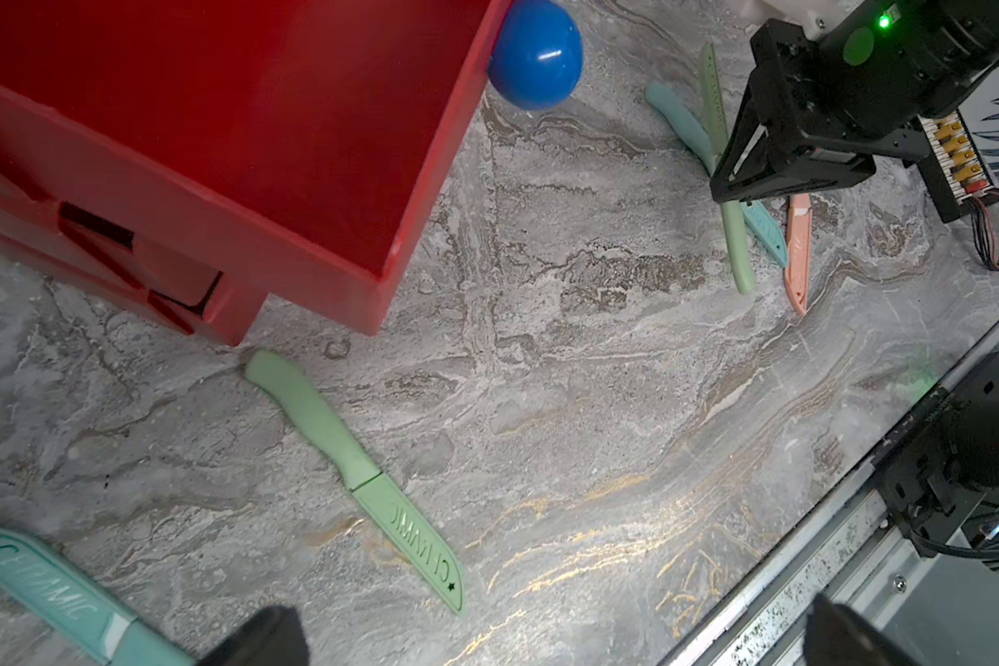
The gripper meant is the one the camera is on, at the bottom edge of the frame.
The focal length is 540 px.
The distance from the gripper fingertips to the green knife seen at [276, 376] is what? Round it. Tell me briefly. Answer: Close to 0.24 metres.
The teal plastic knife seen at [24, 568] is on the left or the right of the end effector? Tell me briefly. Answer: Should be left.
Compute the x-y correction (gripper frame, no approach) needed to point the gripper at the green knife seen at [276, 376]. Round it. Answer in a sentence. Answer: Move the gripper 0.15 metres left and 0.06 metres down.
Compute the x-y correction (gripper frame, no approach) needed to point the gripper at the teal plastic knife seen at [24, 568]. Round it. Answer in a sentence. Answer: Move 0.24 metres left and 0.11 metres down.
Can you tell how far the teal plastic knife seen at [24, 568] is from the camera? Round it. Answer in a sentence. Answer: It's about 0.24 metres away.
